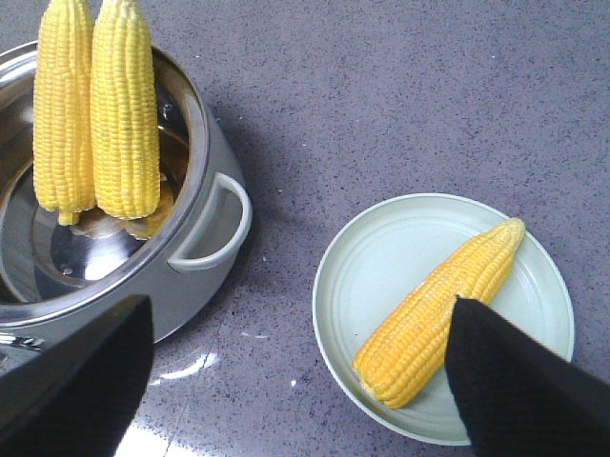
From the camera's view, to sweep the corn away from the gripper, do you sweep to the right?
yes
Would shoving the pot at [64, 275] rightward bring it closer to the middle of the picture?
yes
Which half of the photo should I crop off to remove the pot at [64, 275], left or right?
left
